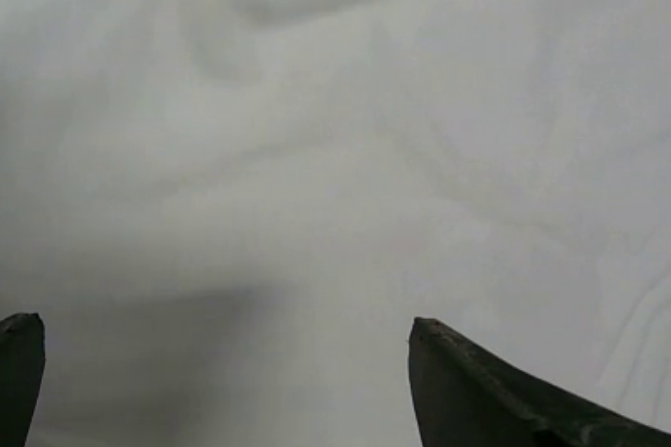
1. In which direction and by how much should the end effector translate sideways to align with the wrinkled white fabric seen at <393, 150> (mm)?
Roughly 55 mm to the right for the wrinkled white fabric seen at <393, 150>.
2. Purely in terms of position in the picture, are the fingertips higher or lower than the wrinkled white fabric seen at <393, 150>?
The fingertips are lower in the picture.
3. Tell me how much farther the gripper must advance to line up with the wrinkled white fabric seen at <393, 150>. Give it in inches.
3.5 in from the fingertips.
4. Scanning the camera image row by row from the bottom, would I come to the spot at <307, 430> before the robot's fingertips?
Yes.
